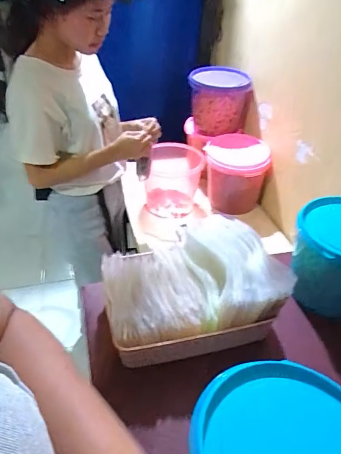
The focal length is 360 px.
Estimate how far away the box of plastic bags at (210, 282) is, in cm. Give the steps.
Endpoints: (107, 316), (292, 270)
True span ≈ 37.7 cm
Span in the image = √((292 - 107)² + (316 - 270)²) = 191 px
Depth = focal length · true span / span in the image = 360 · 37.7 / 191 = 71.1 cm
